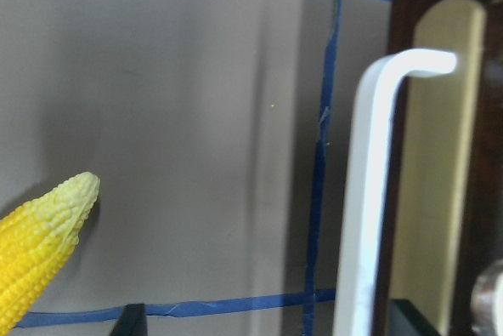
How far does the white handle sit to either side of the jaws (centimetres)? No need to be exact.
Right 5 centimetres
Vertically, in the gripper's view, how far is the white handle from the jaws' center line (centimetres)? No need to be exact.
Up 9 centimetres
